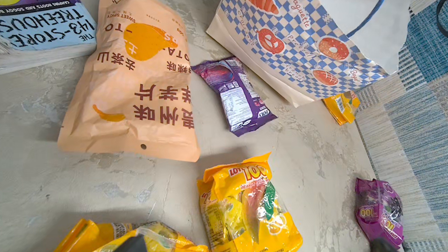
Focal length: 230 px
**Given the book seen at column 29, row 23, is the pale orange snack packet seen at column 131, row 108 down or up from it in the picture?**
down

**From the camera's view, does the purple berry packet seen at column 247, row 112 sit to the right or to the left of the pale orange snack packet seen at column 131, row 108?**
right

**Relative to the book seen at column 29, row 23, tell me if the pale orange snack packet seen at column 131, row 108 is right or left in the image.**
right

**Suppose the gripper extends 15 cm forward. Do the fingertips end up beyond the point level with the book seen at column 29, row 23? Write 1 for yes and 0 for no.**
0

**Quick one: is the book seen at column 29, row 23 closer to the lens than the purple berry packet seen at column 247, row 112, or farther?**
closer

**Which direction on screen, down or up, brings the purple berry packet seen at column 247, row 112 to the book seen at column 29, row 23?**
up

